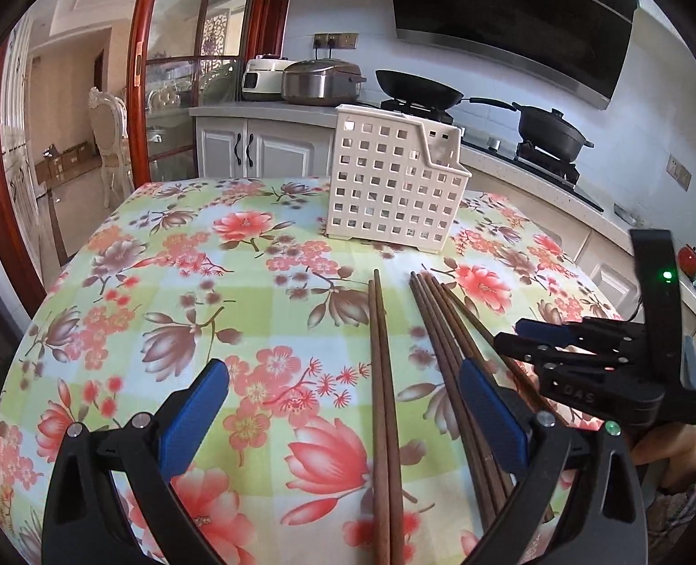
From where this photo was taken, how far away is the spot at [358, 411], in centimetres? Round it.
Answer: 17cm
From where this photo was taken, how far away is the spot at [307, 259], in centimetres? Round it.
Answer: 28cm
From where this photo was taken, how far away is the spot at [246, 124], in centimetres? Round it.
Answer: 85cm
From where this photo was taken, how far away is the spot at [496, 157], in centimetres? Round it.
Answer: 57cm
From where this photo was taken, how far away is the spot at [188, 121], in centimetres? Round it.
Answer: 110cm
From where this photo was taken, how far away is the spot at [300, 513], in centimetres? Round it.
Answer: 11cm
